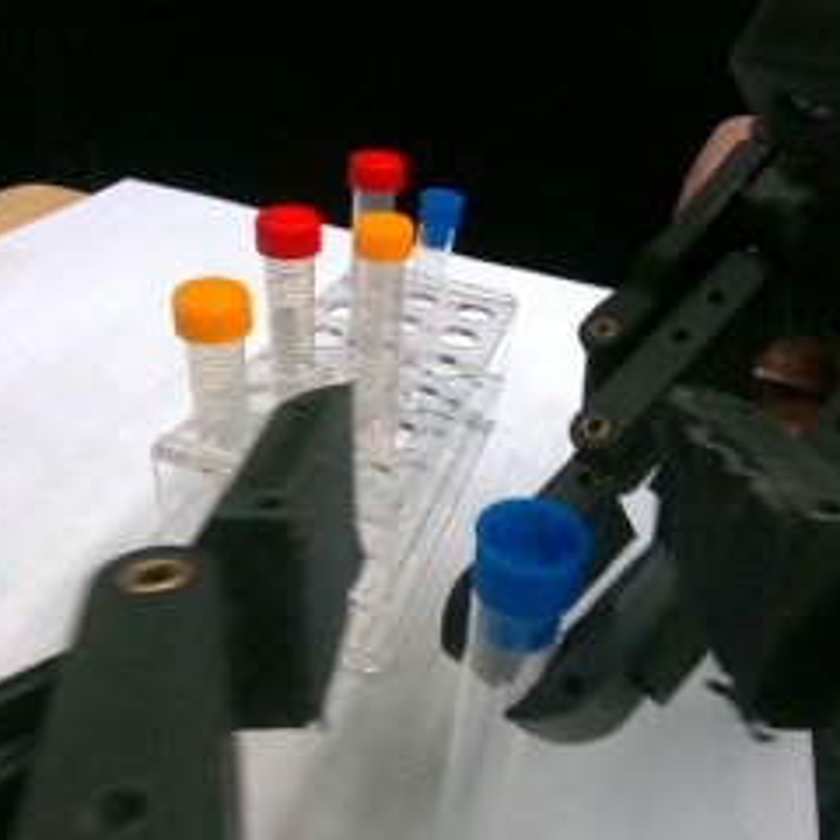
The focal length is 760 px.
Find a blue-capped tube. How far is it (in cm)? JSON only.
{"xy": [530, 530], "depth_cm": 11.3}
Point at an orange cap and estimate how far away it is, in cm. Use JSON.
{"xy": [211, 299], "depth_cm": 20.6}
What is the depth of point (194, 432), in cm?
23.7
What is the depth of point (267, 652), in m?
0.076
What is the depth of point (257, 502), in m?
0.075
